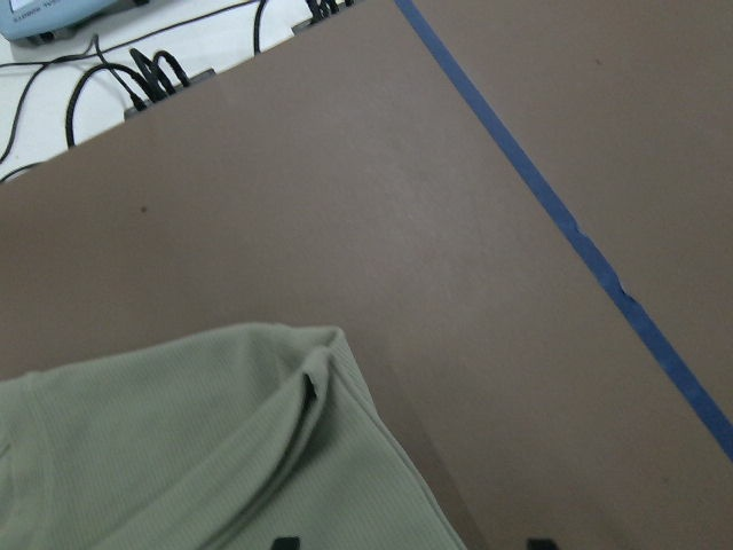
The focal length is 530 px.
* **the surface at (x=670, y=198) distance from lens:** 28 cm
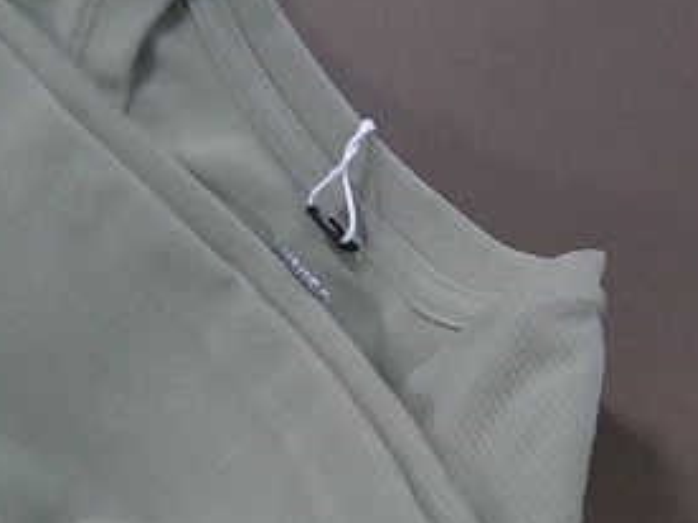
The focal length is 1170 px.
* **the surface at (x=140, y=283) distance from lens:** 35 cm
